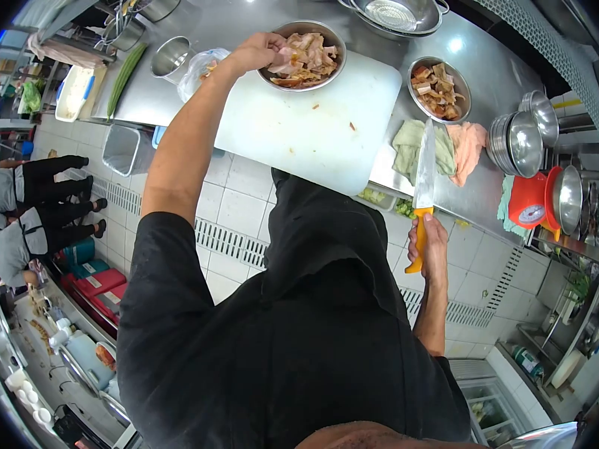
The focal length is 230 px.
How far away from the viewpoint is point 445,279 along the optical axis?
1.176ft

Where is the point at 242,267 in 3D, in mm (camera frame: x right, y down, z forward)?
(-389, 290, 1512)

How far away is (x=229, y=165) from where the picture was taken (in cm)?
139.7

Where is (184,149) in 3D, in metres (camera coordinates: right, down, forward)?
(-0.149, -0.096, 0.259)

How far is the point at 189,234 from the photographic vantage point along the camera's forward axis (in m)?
0.245

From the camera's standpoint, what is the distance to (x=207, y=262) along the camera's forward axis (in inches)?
61.69

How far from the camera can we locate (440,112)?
42.1cm

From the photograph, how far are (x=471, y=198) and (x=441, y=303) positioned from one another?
0.312m

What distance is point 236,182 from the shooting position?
1431mm

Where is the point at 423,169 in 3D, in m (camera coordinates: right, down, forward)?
(0.243, -0.108, 0.395)

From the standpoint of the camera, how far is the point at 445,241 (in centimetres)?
36.2

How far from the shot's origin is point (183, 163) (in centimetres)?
26.1

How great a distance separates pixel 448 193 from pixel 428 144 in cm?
18.5

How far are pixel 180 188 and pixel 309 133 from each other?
1.055 feet

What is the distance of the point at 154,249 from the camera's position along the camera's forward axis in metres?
0.201
